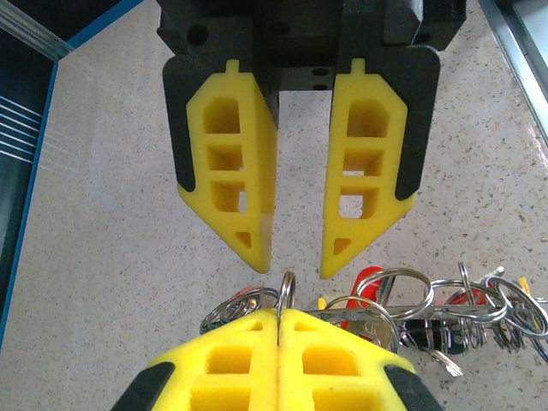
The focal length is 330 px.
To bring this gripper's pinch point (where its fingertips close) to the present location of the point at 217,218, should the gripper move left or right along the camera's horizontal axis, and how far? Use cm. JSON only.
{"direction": "left", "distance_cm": 1.8}

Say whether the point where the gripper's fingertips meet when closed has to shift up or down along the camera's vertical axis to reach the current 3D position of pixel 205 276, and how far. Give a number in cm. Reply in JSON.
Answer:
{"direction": "down", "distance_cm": 4.1}

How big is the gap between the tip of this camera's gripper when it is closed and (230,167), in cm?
5.1

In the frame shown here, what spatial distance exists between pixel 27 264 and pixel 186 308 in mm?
350

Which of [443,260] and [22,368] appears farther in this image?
[22,368]

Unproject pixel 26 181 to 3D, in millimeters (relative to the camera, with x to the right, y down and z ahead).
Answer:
(-471, -45, 626)

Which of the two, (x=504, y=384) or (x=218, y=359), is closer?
(x=218, y=359)

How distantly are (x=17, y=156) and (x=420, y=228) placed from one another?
71.2 cm

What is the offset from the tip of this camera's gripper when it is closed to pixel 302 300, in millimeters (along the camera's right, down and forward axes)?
(24, 49, 199)

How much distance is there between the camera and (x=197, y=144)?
96 mm

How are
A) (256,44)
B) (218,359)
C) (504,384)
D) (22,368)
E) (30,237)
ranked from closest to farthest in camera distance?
(218,359), (256,44), (504,384), (22,368), (30,237)

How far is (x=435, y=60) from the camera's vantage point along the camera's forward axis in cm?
8.1

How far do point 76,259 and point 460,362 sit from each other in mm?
475

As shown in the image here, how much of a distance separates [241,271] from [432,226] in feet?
0.587

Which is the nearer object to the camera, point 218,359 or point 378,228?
point 218,359

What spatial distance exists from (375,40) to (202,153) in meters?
0.055

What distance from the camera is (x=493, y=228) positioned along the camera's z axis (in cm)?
24.0

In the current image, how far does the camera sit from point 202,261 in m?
0.359

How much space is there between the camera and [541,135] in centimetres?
24.2

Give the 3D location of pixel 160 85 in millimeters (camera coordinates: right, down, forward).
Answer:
(-169, -179, 495)

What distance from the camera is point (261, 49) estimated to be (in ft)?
0.333

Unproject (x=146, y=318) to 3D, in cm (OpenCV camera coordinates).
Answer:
(-14.3, 12.8, 37.3)

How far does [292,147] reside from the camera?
34.7 centimetres

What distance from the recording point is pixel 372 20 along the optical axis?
8.0 cm

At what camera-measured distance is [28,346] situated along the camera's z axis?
18.21 inches

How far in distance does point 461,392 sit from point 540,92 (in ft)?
0.741

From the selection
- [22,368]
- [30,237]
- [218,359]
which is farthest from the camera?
[30,237]
